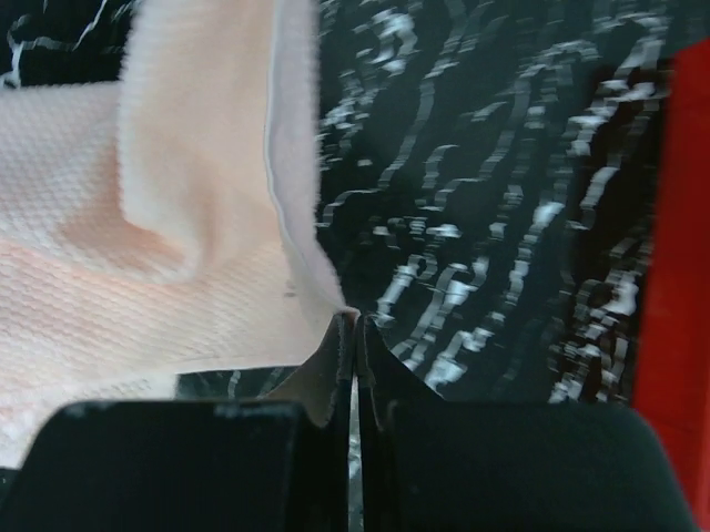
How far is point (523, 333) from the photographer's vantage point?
36.5 centimetres

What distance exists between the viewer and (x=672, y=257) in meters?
0.39

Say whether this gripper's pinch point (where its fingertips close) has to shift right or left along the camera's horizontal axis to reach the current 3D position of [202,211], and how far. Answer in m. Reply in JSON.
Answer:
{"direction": "left", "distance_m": 0.083}

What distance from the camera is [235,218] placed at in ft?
0.80

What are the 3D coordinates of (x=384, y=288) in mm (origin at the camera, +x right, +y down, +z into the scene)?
(18, 13, 315)

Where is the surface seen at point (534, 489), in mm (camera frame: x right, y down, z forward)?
(12, 15, 30)

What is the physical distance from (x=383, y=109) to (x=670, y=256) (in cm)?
29.8

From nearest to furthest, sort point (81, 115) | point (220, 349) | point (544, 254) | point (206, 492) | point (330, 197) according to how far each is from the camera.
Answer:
point (206, 492)
point (81, 115)
point (220, 349)
point (330, 197)
point (544, 254)

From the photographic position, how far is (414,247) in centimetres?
32.2

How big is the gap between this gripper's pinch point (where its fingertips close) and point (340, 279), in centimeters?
15.4

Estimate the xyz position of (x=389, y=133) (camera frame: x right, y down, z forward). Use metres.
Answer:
(0.022, -0.098, 0.310)

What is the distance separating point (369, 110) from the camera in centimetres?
30.4

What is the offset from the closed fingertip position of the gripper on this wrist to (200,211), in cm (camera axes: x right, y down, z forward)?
(-8.3, -5.1, 8.3)

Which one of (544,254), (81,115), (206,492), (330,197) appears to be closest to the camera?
(206,492)

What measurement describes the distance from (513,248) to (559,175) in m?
0.08

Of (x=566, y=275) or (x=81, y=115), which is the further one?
(x=566, y=275)

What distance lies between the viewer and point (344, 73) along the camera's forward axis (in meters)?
0.29

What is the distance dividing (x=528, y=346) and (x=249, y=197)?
26.2cm

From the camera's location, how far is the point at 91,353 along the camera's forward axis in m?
0.23

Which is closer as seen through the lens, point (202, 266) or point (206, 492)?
point (206, 492)

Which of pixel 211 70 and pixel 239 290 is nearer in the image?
pixel 211 70

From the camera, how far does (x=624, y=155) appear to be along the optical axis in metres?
0.40

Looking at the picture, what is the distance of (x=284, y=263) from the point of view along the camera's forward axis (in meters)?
0.26

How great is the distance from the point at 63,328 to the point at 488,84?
0.33m

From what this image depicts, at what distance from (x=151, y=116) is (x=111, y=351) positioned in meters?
0.13

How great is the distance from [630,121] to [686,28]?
121 mm

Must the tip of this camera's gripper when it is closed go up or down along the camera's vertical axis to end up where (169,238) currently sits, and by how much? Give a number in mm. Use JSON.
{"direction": "up", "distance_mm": 36}
